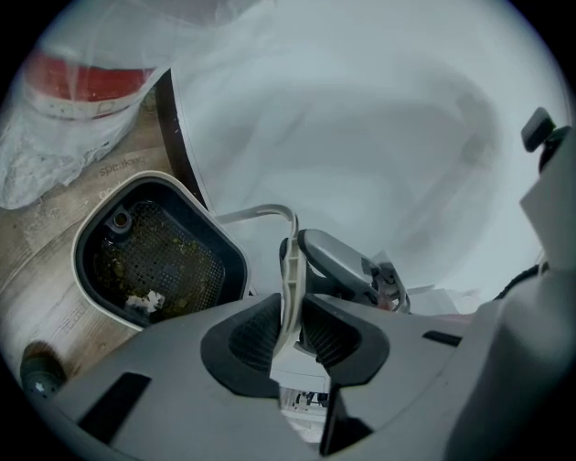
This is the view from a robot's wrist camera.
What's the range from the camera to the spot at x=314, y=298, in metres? Approx. 0.095 meters.
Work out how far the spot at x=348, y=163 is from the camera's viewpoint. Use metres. Approx. 0.244 meters.
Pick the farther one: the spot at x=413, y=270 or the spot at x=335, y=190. The spot at x=413, y=270.
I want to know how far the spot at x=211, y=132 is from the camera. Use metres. Approx. 0.262 meters.
